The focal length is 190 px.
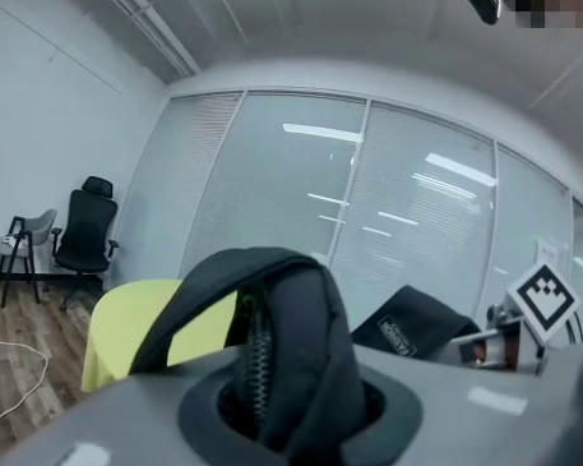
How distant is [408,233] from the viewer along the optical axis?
3.840 ft

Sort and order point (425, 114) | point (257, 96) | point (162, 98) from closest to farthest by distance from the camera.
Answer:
1. point (425, 114)
2. point (257, 96)
3. point (162, 98)

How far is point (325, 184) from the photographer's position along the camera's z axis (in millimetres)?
1329

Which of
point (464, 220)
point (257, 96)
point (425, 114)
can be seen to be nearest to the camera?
point (464, 220)

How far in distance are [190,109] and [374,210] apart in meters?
2.137

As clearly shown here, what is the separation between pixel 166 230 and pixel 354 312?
65.74 inches

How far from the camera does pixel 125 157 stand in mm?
1737

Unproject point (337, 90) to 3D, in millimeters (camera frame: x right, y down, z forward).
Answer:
(397, -1232, 1432)

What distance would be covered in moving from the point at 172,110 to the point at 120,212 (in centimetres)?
134.6

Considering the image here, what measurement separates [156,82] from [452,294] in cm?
372.6

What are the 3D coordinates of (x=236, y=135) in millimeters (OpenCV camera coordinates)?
(-477, -858, 1564)

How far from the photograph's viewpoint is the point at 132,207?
1.724 m

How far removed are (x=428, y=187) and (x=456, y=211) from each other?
26.8cm

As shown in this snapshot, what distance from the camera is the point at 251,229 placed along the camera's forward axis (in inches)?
54.32

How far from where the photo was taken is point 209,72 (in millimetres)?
1847

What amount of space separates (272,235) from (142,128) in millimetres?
2160

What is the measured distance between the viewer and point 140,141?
6.046ft

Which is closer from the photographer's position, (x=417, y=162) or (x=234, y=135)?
(x=417, y=162)

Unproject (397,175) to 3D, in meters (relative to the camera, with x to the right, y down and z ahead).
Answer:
(0.746, -0.410, 1.244)

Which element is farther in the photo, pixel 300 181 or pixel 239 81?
pixel 239 81

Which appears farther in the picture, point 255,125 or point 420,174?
point 255,125

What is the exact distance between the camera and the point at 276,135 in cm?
148.3

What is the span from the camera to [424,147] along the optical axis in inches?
48.69
